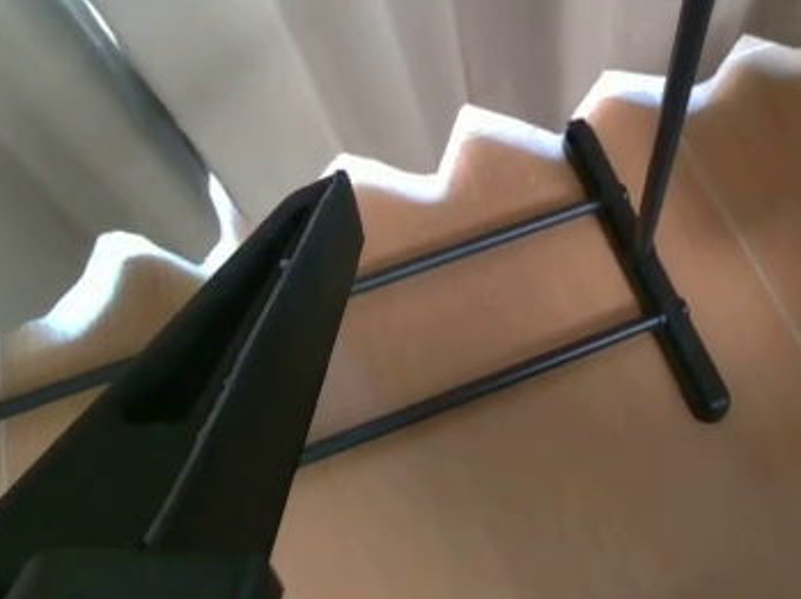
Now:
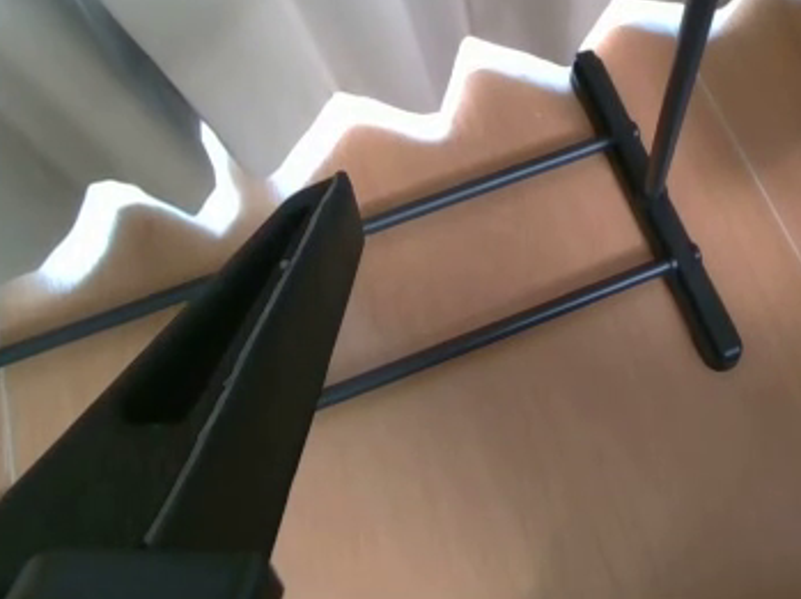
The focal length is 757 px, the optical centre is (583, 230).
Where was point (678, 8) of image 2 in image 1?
[663, 78]
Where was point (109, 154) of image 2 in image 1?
[120, 204]
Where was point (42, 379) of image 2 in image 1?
[43, 430]
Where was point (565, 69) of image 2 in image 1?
[558, 137]
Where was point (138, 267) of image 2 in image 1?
[142, 319]
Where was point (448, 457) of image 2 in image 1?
[442, 508]
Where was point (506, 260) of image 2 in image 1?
[500, 315]
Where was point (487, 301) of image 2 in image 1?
[482, 354]
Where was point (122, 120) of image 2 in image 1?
[141, 176]
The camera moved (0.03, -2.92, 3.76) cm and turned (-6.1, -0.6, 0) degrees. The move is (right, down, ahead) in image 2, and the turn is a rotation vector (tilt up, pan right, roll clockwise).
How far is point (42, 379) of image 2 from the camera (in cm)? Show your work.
Match in image 1: (43, 430)
Lens distortion: small
With the camera's turn undone = (43, 430) rotated by (6.1, 0.6, 0) degrees = (66, 345)
Shift in y = 345 − 379 = -34 px
Pixels from centre = 345 − 230 = 115 px
Depth = (focal length × move down − pixels from centre × move ahead) ÷ shift = (757 × (-2.92) − 115 × 3.76) ÷ (-34) = (-2210.44 − 432.4) ÷ (-34) = -2642.84 ÷ (-34) = 77.7 cm
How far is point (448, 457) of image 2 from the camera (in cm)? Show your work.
Match in image 1: (442, 508)
Lens distortion: small
With the camera's turn undone = (442, 508) rotated by (6.1, 0.6, 0) degrees = (455, 419)
Shift in y = 419 − 457 = -38 px
Pixels from centre = 419 − 230 = 189 px
Depth = (focal length × move down − pixels from centre × move ahead) ÷ shift = (757 × (-2.92) − 189 × 3.76) ÷ (-38) = (-2210.44 − 710.64) ÷ (-38) = -2921.08 ÷ (-38) = 76.9 cm
